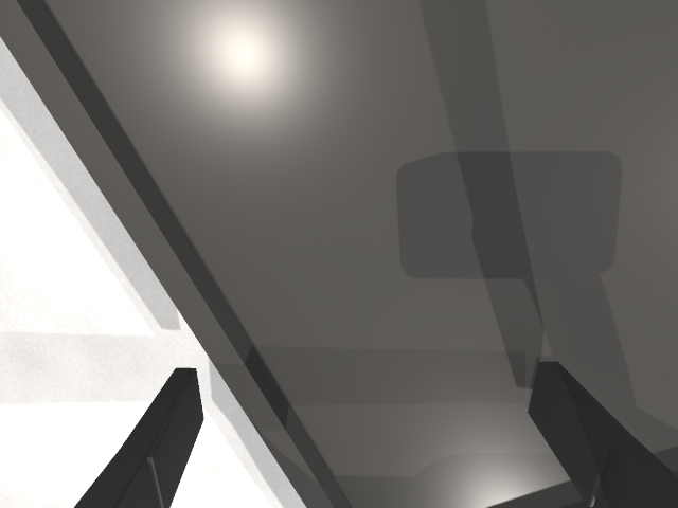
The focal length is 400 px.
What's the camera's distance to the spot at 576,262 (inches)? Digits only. 3.9
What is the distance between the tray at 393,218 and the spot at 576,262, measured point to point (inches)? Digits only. 1.8
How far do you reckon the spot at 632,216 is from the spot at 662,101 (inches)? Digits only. 1.0
